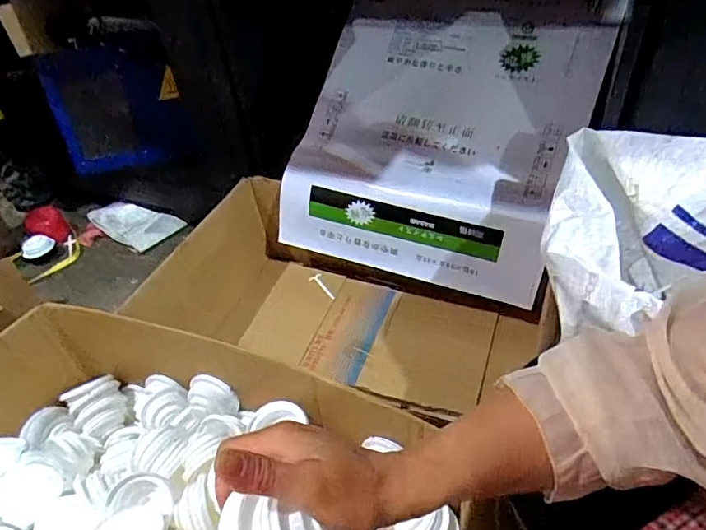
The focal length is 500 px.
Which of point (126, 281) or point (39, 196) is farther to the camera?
point (39, 196)

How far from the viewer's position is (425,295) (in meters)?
1.133

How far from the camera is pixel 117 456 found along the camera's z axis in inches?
28.91

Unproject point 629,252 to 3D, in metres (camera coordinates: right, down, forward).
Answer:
(0.479, -0.022, 0.863)

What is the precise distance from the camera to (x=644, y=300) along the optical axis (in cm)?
55.4

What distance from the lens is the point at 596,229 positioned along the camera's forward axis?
717 mm

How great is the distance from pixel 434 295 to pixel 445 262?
0.402 ft

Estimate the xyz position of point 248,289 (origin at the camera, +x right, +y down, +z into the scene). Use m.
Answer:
(-0.269, 0.062, 1.278)

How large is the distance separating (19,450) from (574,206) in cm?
88.1

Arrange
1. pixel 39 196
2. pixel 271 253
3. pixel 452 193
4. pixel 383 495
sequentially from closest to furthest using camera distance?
pixel 383 495 → pixel 452 193 → pixel 271 253 → pixel 39 196

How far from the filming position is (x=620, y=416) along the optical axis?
31.8 cm

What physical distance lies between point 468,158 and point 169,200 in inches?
34.71

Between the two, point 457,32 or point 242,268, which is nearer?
point 457,32

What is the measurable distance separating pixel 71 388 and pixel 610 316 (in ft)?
2.617

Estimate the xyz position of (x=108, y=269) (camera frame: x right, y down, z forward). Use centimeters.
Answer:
(-66.2, 1.2, 134.8)

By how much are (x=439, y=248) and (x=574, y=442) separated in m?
0.721

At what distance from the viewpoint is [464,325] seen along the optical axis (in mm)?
1077

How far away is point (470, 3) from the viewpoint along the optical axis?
4.300 ft

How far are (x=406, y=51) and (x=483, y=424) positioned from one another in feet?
3.194

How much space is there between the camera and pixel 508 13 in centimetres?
113.0

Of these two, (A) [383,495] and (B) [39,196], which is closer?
(A) [383,495]

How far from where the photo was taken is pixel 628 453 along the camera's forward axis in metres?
0.315

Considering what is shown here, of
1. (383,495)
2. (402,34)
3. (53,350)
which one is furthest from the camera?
(402,34)
